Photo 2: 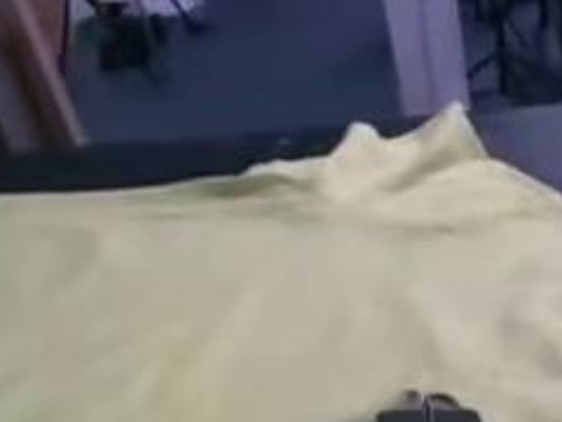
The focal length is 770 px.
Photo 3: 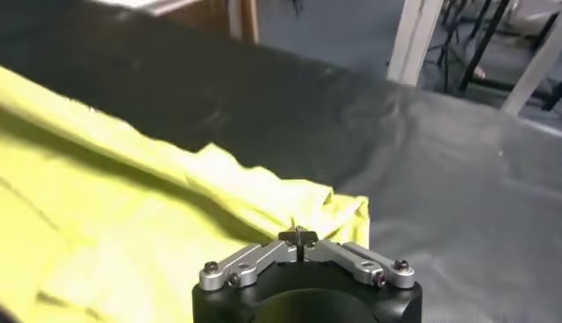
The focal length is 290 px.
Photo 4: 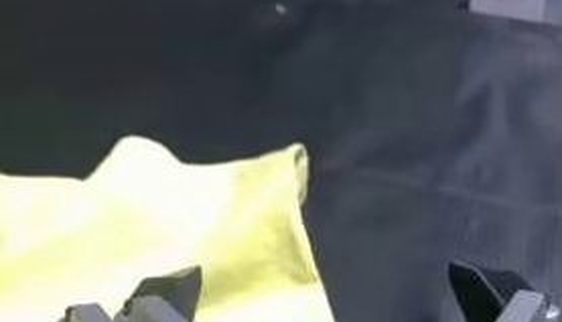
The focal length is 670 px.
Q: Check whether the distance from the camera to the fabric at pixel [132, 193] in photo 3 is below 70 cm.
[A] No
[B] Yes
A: B
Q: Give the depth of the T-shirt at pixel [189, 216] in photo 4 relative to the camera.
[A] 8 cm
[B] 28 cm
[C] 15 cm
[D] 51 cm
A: B
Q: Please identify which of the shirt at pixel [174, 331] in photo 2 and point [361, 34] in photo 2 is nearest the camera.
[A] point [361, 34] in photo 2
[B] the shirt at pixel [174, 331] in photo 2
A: B
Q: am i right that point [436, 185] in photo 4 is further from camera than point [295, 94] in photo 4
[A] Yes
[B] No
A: B
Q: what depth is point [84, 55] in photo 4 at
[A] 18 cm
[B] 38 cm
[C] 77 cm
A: B
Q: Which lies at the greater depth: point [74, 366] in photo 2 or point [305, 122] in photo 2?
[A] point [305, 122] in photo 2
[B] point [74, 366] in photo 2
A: A
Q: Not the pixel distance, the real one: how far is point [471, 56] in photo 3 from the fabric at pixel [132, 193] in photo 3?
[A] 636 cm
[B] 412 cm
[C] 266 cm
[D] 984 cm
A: C
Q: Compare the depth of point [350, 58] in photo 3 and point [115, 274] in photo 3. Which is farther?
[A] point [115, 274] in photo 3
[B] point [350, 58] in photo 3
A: B
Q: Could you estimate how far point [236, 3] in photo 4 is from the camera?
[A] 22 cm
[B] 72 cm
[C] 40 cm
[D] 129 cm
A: C
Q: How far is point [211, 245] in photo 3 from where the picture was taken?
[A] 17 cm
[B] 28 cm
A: B
